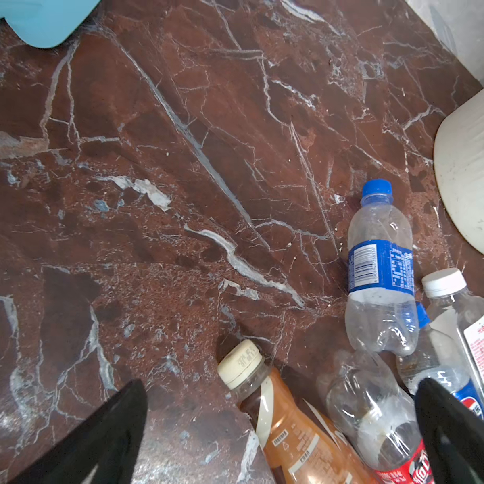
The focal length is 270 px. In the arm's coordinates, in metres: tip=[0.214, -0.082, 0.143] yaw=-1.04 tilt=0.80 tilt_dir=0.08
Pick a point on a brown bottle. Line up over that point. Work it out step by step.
Brown bottle: at (298, 436)
Spot straight below the gripper: (208, 349)
Gap right in the picture: about 0.056 m
Gap up in the picture: about -0.050 m
Picture right, in the arm's axes = (cos(yaw), sin(yaw)) = (cos(-1.04), sin(-1.04)) = (0.506, -0.862)
Picture up, in the arm's axes = (-sin(yaw), cos(yaw)) = (0.862, 0.506)
Move = gap right * picture right + gap up * picture up = 0.056 * (0.506, -0.862) + (-0.050) * (0.862, 0.506) = (-0.015, -0.074) m
New position = tip + move = (0.214, -0.082) + (-0.015, -0.074) = (0.199, -0.156) m
Length of the move = sqrt((-0.015)^2 + (-0.074)^2) = 0.076 m
Lined up before the move (within 0.02 m)? 0.076 >= 0.02, so no
